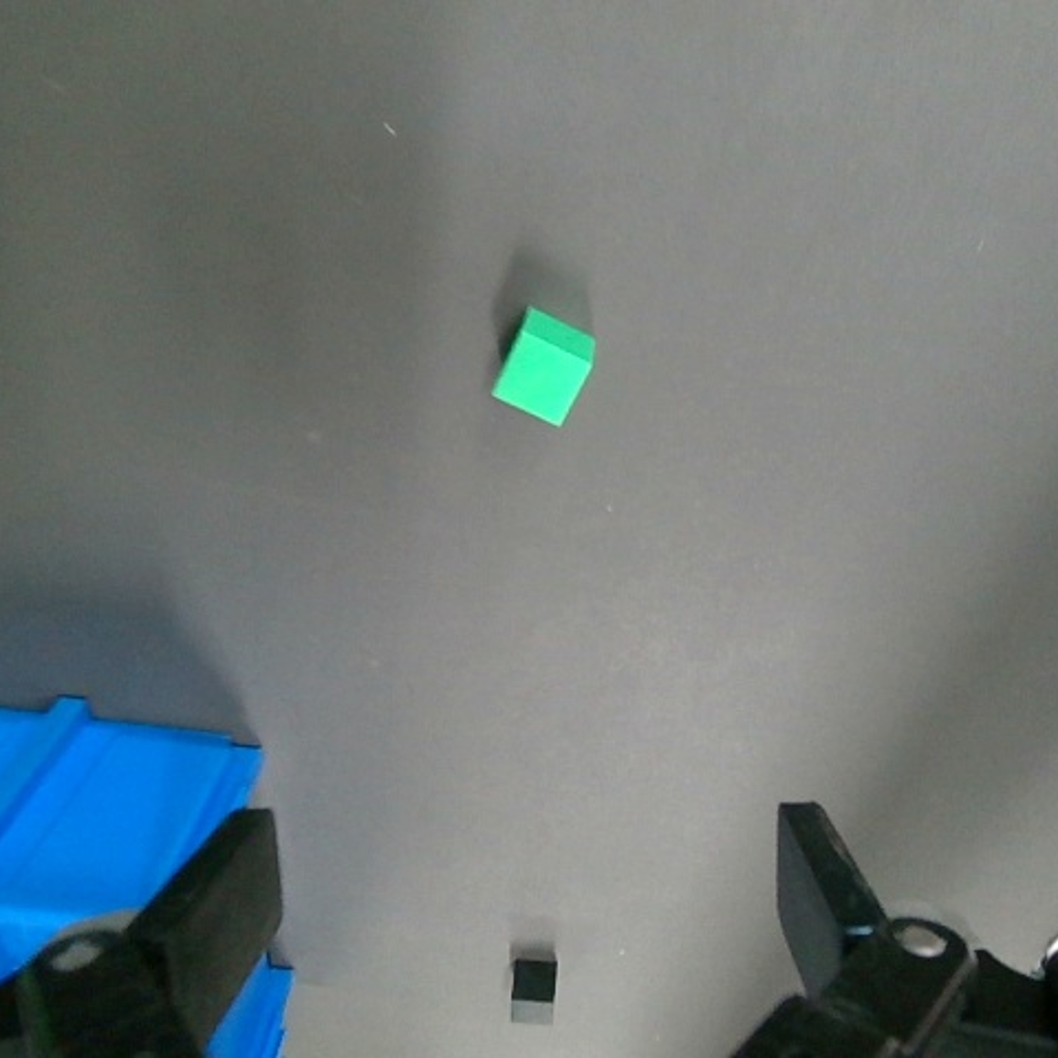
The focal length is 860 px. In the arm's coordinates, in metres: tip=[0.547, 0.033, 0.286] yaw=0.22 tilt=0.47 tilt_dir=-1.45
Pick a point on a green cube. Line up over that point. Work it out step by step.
Green cube: at (545, 373)
Spot straight below the gripper: (585, 370)
Gap right in the picture ≈ -0.019 m
Gap up in the picture ≈ -0.001 m
Picture right, in the arm's axes = (cos(yaw), sin(yaw)) = (cos(0.22), sin(0.22)) = (0.976, 0.218)
Picture up, in the arm's axes = (-sin(yaw), cos(yaw)) = (-0.218, 0.976)
Move = gap right · picture right + gap up · picture up = -0.019 · (0.976, 0.218) + (-0.001) · (-0.218, 0.976) = (-0.018, -0.005) m
New position = tip + move = (0.547, 0.033) + (-0.018, -0.005) = (0.529, 0.028) m
Length of the move = √((-0.018)² + (-0.005)²) = 0.019 m
Lined up to begin with (within 0.02 m)? 0.019 < 0.02, so yes
